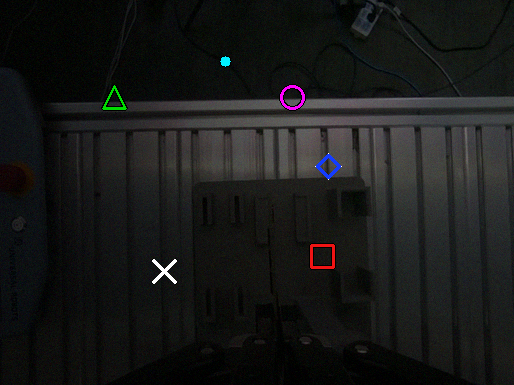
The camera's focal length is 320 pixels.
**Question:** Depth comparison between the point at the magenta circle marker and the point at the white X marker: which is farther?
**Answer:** point at the magenta circle marker

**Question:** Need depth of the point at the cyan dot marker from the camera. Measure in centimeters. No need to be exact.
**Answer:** 124

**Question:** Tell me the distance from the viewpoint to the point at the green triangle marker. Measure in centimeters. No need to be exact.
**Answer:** 123

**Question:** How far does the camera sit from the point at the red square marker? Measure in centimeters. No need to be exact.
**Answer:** 38

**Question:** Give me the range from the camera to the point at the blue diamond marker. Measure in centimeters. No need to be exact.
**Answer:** 39

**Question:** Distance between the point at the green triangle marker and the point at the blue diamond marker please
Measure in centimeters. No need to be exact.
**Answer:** 111

